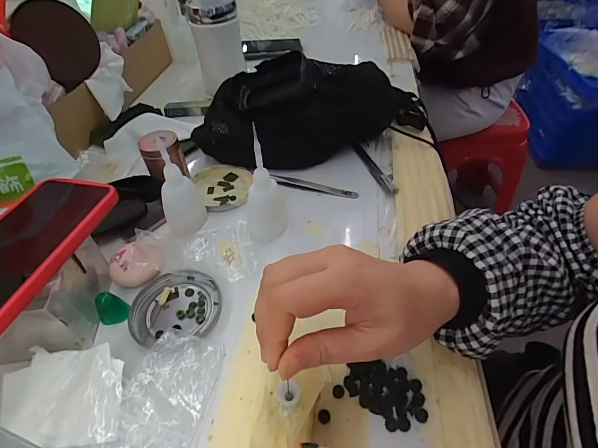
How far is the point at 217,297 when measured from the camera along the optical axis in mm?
328

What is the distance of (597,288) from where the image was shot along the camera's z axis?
298 mm

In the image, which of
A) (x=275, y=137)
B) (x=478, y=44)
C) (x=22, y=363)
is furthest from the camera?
(x=478, y=44)

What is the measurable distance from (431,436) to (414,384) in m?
0.034

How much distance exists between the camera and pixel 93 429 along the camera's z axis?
0.239m

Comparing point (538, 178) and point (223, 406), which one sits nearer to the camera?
point (223, 406)

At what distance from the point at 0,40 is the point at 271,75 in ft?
0.942

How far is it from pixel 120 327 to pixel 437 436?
0.879ft

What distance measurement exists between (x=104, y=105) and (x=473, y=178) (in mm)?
1447

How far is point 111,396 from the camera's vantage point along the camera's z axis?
0.251 meters

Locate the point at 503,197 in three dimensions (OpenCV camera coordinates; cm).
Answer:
(67.2, -8.7, 116.4)

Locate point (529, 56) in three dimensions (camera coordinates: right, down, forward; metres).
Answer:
(0.590, -0.430, 0.903)

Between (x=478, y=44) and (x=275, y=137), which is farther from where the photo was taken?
(x=478, y=44)

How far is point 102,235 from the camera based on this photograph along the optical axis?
1.258ft

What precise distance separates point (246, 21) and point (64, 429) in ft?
3.037

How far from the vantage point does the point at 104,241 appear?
0.383 meters

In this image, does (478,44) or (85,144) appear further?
(478,44)

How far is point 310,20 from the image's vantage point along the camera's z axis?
2.920 feet

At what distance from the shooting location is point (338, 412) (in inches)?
10.06

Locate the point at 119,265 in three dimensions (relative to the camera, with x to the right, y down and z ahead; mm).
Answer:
(-171, 40, 334)

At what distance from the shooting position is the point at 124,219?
38.9 centimetres

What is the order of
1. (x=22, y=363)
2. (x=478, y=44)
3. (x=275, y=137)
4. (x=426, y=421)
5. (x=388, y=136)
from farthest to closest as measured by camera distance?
(x=478, y=44), (x=388, y=136), (x=275, y=137), (x=22, y=363), (x=426, y=421)

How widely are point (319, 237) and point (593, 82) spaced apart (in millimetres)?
1684
